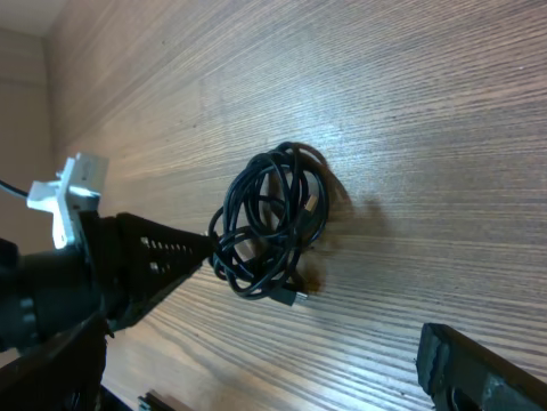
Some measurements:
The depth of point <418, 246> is 10.5 inches.
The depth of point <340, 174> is 12.1 inches.
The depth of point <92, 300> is 9.2 inches.
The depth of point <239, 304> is 16.4 inches.
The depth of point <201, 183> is 17.7 inches.
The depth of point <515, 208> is 8.7 inches.
